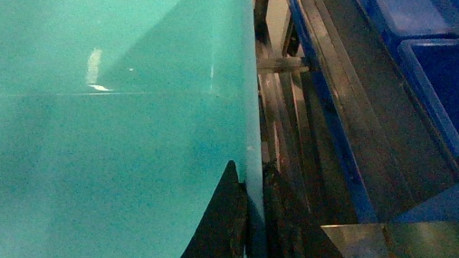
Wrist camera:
Find the left/right offset of the bin at (90, 95) relative to the tips of the gripper. Give it in mm. No need to be exact. Reply in plain English.
About 89 mm to the left, I think.

Is the bin at (90, 95) still farther away than 80 mm along the line the tool tip is pointing?
Yes.

